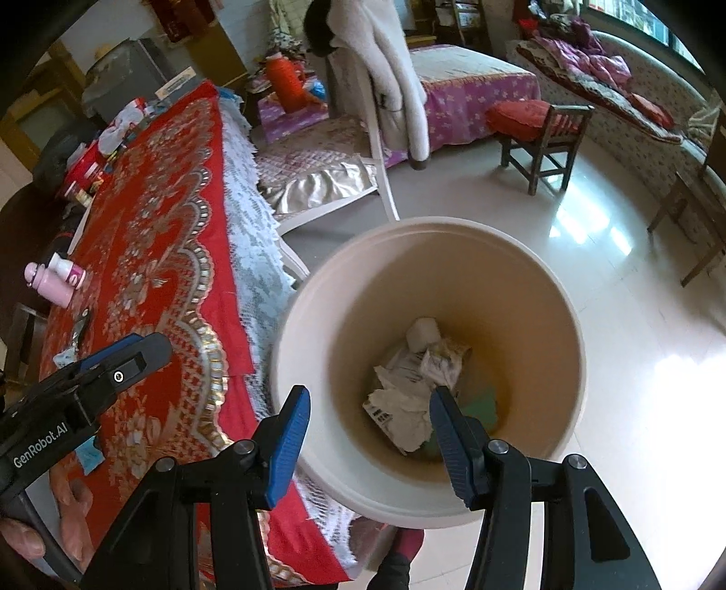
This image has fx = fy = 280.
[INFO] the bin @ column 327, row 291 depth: 271 mm
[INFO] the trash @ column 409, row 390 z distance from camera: 379 mm
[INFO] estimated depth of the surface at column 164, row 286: 246 mm
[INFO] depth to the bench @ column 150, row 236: 309 mm
